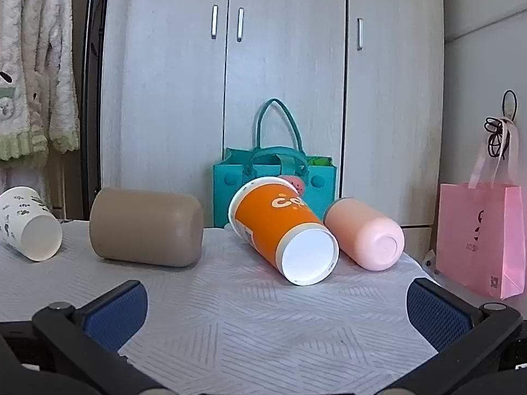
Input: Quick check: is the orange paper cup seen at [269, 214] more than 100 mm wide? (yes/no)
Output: no
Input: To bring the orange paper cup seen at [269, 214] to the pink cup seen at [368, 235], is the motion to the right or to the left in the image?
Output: right
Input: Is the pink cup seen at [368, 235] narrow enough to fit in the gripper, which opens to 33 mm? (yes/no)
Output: no
